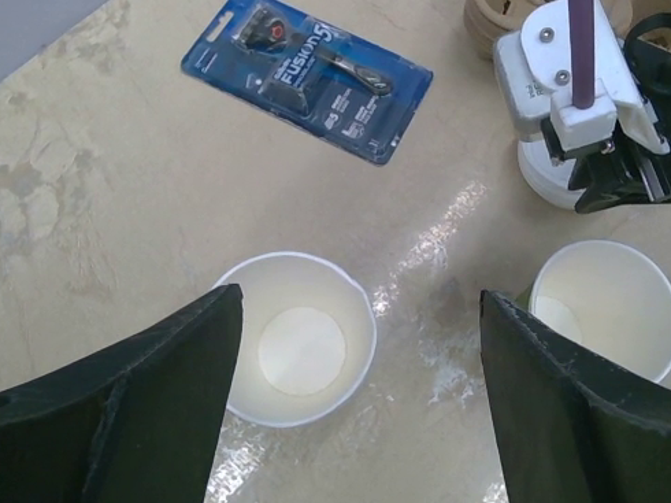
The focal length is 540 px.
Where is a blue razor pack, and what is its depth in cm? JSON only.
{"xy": [289, 63], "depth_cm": 43.3}
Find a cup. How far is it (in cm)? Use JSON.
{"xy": [307, 346], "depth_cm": 37.1}
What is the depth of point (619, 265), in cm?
32.8
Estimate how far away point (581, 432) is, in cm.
7.4
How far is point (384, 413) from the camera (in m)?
0.377
